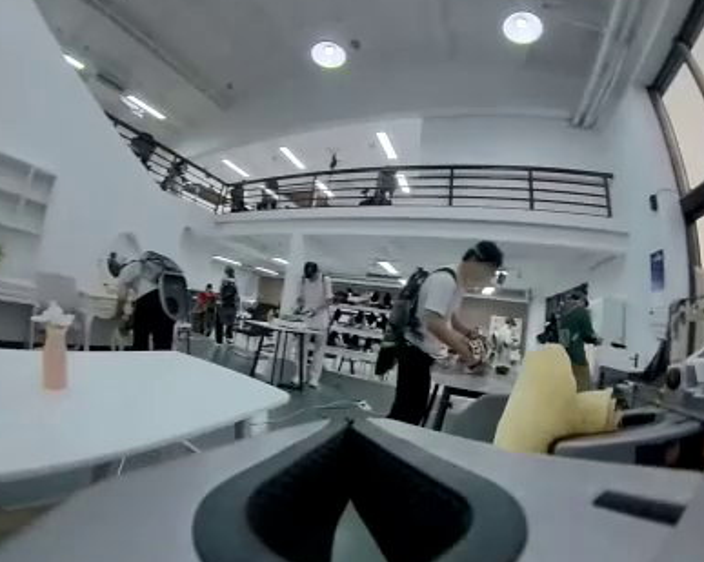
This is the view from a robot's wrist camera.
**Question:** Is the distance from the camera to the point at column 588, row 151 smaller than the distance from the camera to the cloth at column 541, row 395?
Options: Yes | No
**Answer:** No

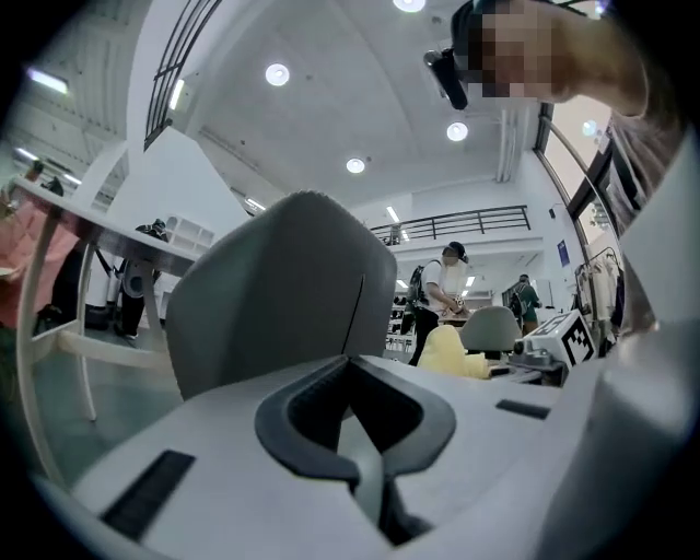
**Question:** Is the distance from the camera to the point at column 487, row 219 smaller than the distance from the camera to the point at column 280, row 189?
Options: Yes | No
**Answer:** Yes

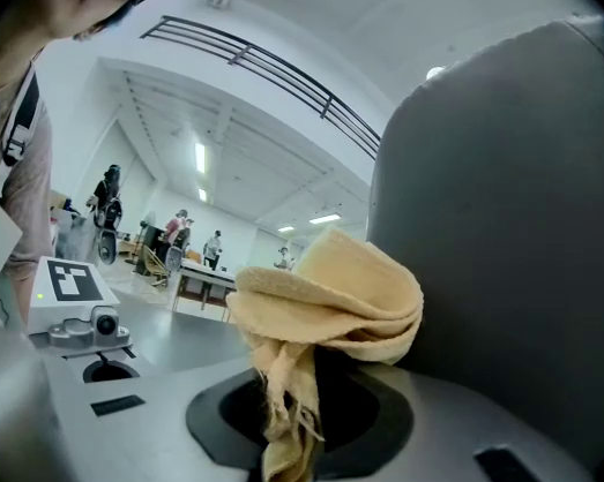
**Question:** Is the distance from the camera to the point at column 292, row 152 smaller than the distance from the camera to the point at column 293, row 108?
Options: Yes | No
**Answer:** No

